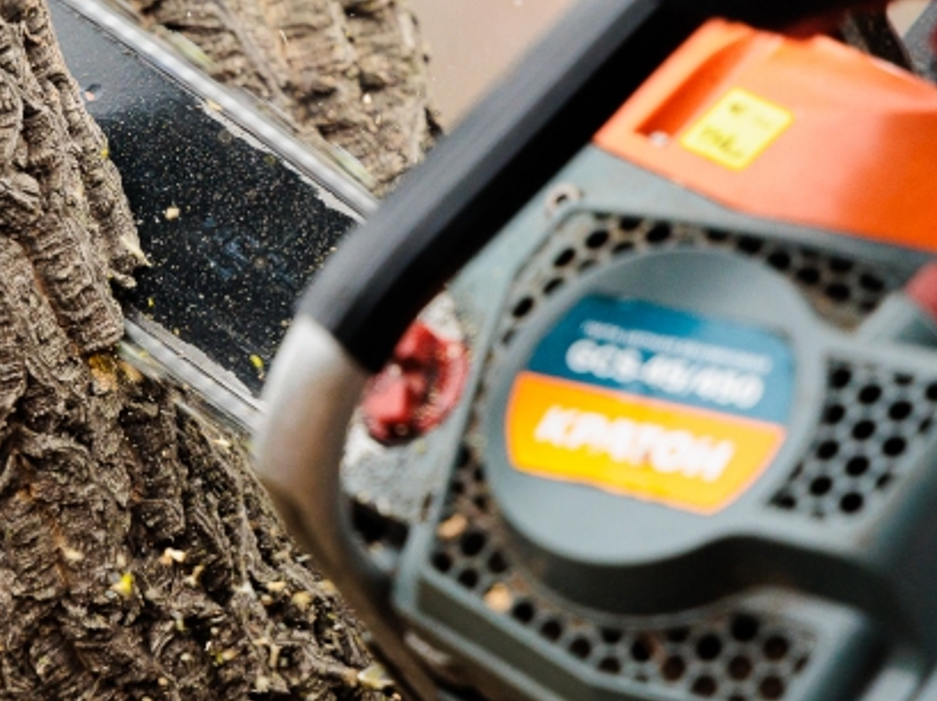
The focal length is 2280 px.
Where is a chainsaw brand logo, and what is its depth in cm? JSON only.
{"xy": [651, 404], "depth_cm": 62.7}
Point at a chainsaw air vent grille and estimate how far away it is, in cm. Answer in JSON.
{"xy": [640, 237], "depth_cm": 65.2}
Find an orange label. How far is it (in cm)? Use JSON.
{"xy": [635, 443], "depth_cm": 62.5}
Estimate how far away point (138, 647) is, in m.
0.933
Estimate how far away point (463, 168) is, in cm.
64.8
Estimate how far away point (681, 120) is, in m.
0.670
